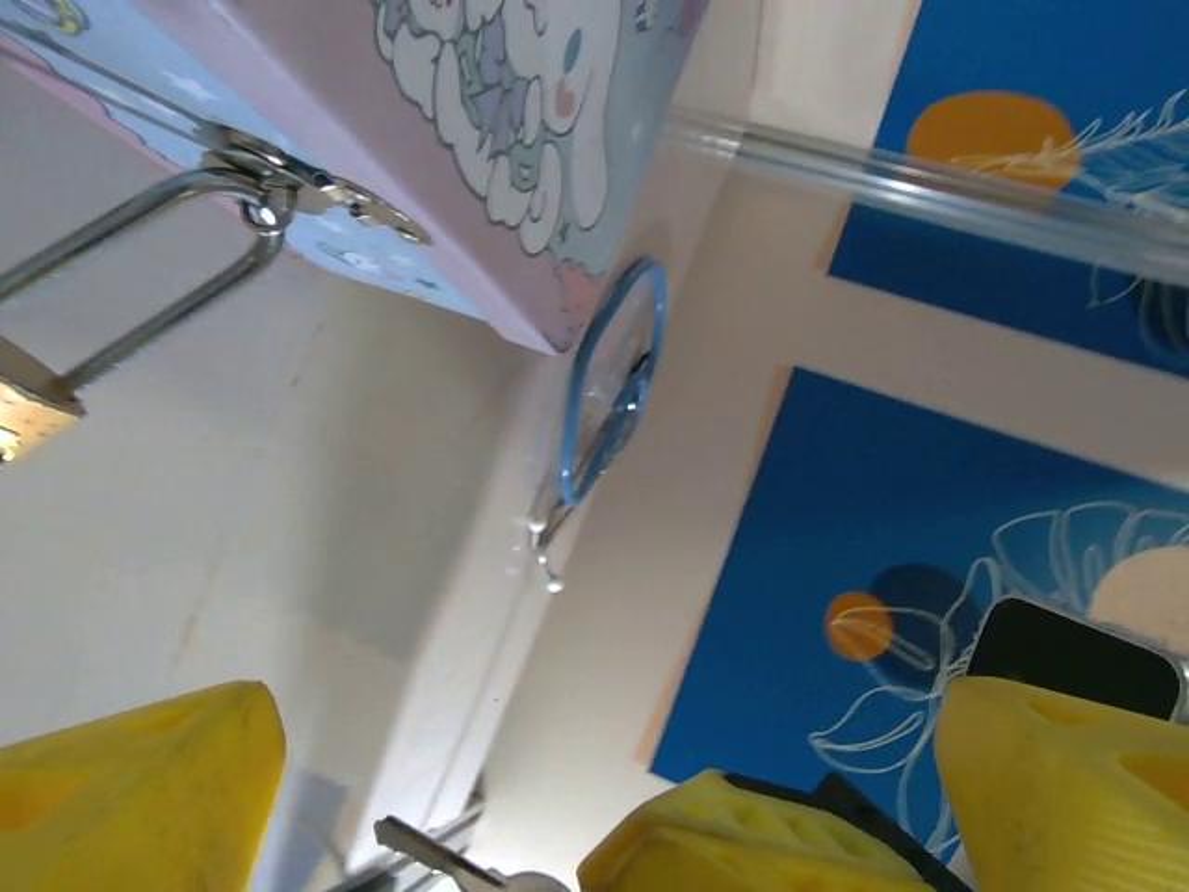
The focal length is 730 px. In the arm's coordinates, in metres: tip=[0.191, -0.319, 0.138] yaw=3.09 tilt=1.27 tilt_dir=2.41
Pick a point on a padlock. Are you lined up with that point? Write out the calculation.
Padlock: pixel (39, 400)
Spot straight below the gripper: left of the picture
Offset right in the picture ≈ 0.011 m
Offset up in the picture ≈ 0.004 m
Picture right, in the arm's axes = (cos(yaw), sin(yaw)) = (cos(3.09), sin(3.09)) = (-0.999, 0.052)
Picture up, in the arm's axes = (-sin(yaw), cos(yaw)) = (-0.052, -0.999)
Move = offset right · picture right + offset up · picture up = 0.011 · (-0.999, 0.052) + 0.004 · (-0.052, -0.999) = (-0.011, -0.003) m
New position = tip + move = (0.191, -0.319) + (-0.011, -0.003) = (0.180, -0.322) m
Distance to move = √((-0.011)² + (-0.003)²) = 0.011 m
Lined up (within 0.02 m)? 0.011 < 0.02, so yes
